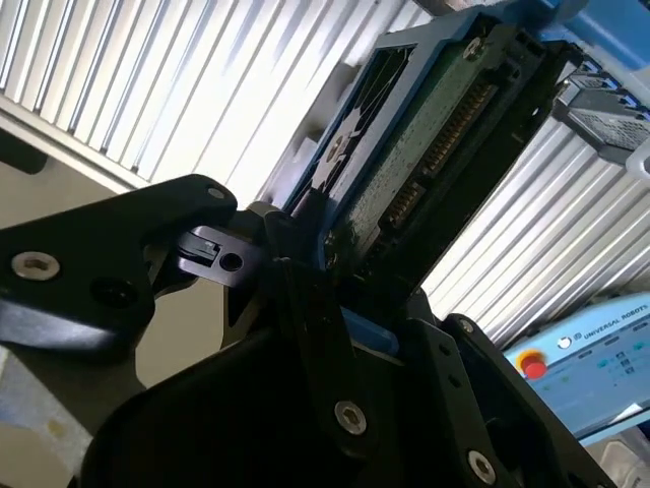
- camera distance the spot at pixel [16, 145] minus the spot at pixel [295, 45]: 32.3 in
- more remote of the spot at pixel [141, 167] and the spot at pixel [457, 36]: the spot at pixel [141, 167]
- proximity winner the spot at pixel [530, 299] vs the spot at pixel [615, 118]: the spot at pixel [615, 118]
